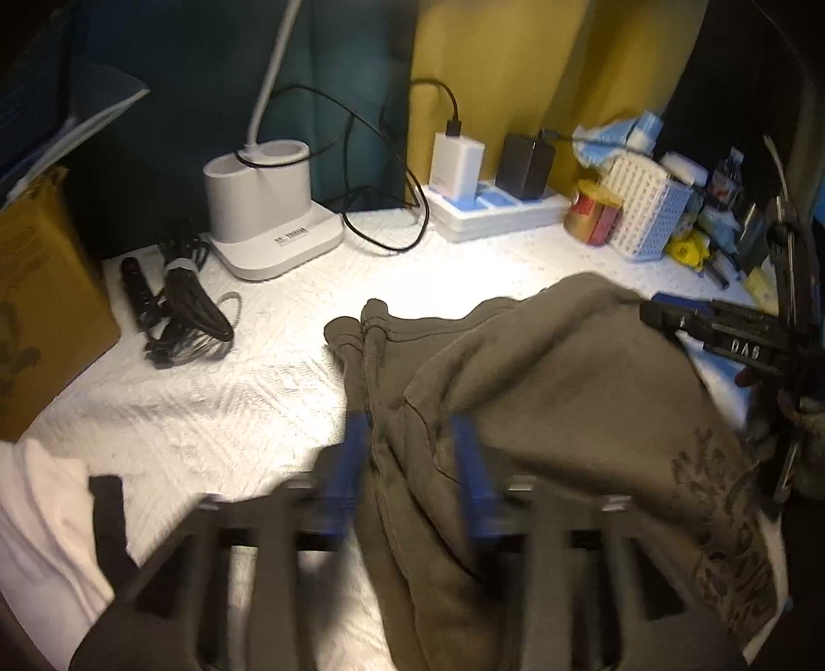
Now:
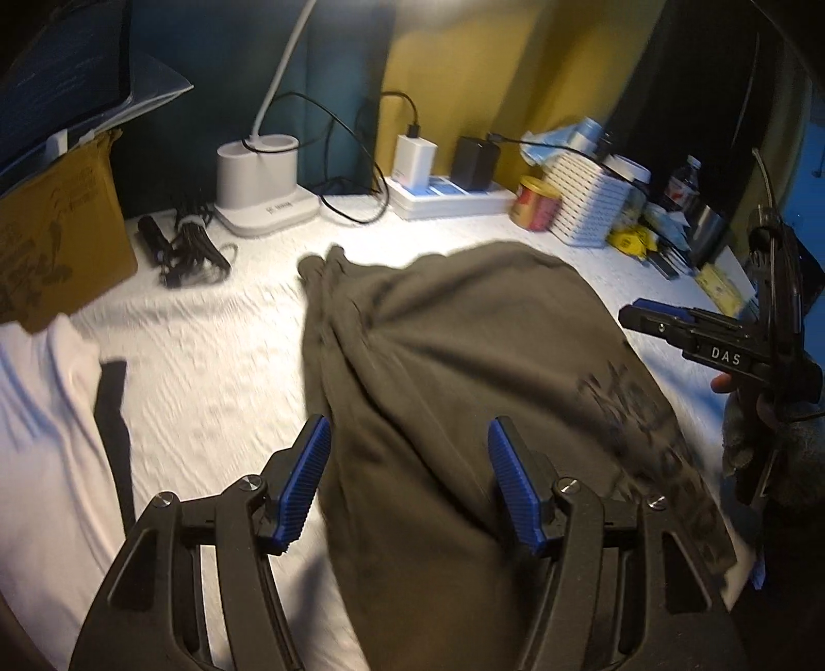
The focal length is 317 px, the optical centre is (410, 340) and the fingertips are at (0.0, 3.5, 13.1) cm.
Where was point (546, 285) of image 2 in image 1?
[631, 332]
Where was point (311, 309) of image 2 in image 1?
[351, 405]
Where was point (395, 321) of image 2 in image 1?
[468, 415]
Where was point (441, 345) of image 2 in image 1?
[528, 446]
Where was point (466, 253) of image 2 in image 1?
[540, 299]
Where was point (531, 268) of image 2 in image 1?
[615, 311]
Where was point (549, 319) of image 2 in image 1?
[637, 381]
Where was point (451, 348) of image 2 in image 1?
[541, 448]
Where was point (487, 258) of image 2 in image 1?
[567, 304]
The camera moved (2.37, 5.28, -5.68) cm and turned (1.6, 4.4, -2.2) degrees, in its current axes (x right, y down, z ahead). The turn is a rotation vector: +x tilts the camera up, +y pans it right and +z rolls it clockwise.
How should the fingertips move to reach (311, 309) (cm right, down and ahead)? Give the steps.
Match in image 1: (351, 405)
Lens distortion: small
With the camera's turn undone = (351, 405) rotated by (-1.6, -4.4, 2.2) degrees = (322, 413)
Shift in y = 413 − 309 = 104 px
Pixels from centre = 413 − 340 = 73 px
Depth = (focal length × move down − pixels from centre × move ahead) / shift = (317 × 5.28 − 73 × (-5.68)) / 104 = (1673.76 − (-414.64)) / 104 = 2088.4 / 104 = 20.1 cm
Right of the camera ≈ -6.4 cm
Down from the camera ≈ -2.0 cm
Offset = (right, down, depth) − fingertips = (-6.4, -2.0, 20.1) − (0.0, 3.5, 13.1) = (-6.4, -5.5, 7.0) cm
Is that point where the fingertips would close? no
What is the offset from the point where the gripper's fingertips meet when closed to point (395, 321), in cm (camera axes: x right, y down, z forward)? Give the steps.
Match in image 1: (468, 415)
Lens distortion: small
With the camera's turn undone = (468, 415) rotated by (-1.6, -4.4, 2.2) degrees = (440, 425)
Shift in y = 425 − 321 = 104 px
Pixels from centre = 425 − 340 = 85 px
Depth = (focal length × move down − pixels from centre × move ahead) / shift = (317 × 5.28 − 85 × (-5.68)) / 104 = (1673.76 − (-482.8)) / 104 = 2156.56 / 104 = 20.7 cm
Right of the camera = (x − centre x) × depth / focal length = (395 − 410) × 20.7 / 317 = -1.0 cm
Down from the camera = (y − centre y) × depth / focal length = (321 − 340) × 20.7 / 317 = -1.2 cm
Offset = (right, down, depth) − fingertips = (-1.0, -1.2, 20.7) − (0.0, 3.5, 13.1) = (-1.0, -4.7, 7.6) cm
Is that point where the fingertips would close? no
